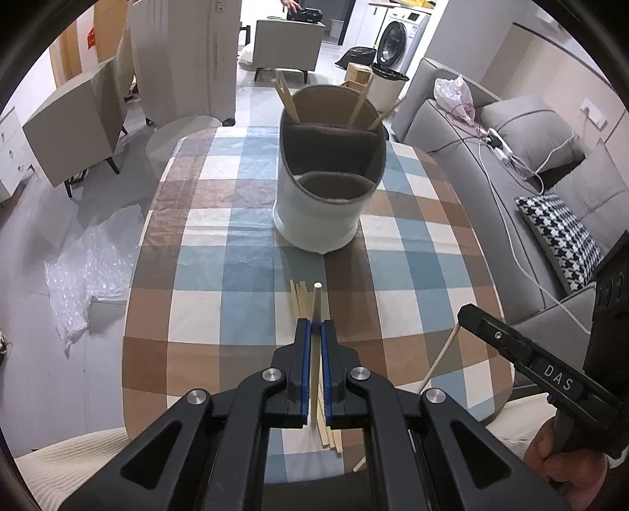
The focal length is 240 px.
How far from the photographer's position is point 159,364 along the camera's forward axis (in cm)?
21.7

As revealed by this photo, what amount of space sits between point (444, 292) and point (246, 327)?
284mm

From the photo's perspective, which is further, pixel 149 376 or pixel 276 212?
pixel 276 212

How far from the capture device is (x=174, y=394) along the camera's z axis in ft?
0.676

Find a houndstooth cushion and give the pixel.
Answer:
[562, 235]

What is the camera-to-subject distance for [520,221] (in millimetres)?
499

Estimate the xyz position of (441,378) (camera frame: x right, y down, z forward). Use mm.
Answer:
(170, 148, 269)

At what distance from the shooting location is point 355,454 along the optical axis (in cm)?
21.2

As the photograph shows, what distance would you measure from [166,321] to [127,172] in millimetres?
911

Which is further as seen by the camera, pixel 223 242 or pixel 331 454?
pixel 223 242

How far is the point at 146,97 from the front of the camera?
693 millimetres

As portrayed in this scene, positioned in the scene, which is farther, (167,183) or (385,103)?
(385,103)

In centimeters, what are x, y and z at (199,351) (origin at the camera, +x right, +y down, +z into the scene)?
(-12.6, 9.1, 23.6)

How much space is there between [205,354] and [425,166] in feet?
1.798

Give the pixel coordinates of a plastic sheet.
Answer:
(79,275)

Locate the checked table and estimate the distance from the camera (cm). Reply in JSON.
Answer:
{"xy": [220, 275], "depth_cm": 28.0}

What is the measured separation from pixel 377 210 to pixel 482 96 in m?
1.075

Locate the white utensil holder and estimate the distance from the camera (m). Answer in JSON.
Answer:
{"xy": [314, 219], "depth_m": 0.253}

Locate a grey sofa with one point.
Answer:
(523, 188)

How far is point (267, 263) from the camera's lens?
0.982 feet

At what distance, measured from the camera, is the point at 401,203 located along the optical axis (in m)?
0.397

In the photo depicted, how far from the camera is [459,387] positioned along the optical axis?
0.266m
